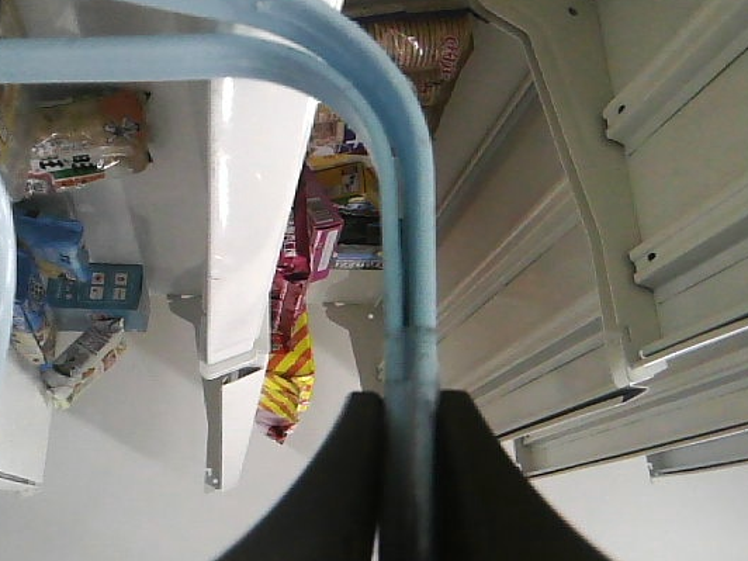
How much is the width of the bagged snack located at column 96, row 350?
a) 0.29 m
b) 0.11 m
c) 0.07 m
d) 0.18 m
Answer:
c
